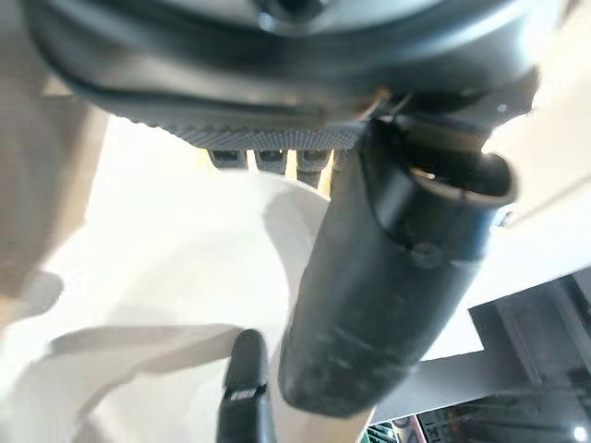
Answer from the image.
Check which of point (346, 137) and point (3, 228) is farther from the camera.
point (3, 228)
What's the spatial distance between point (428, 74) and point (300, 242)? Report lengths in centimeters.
about 9.9 cm
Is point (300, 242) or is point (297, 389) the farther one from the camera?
point (300, 242)
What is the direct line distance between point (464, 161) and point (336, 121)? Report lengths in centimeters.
about 2.9 cm
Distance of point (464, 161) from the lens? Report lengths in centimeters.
about 6.1 cm
